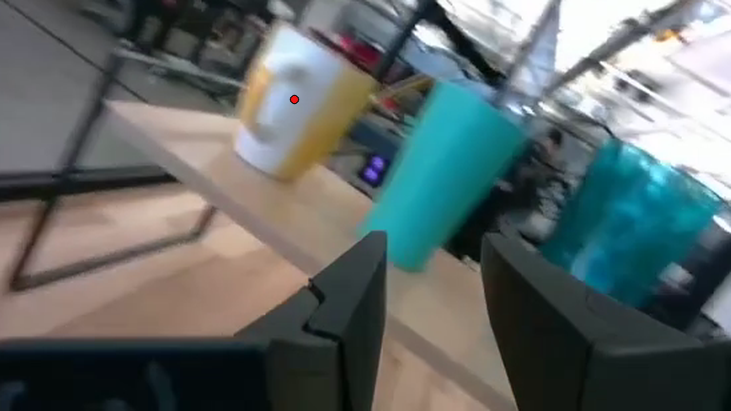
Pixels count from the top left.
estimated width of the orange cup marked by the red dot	81 mm.
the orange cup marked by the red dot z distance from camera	303 mm.
